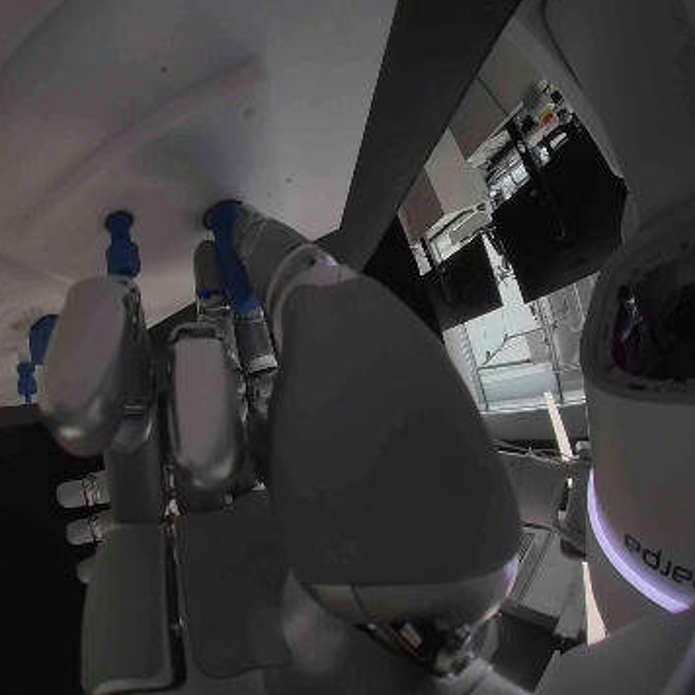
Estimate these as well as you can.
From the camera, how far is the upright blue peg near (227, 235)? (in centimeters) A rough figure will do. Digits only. 11
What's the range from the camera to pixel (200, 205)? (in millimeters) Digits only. 101
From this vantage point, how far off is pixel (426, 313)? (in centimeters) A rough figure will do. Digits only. 147
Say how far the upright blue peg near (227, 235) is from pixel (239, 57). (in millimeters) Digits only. 70
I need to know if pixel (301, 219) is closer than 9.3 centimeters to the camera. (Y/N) N
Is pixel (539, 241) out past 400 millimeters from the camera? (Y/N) Y
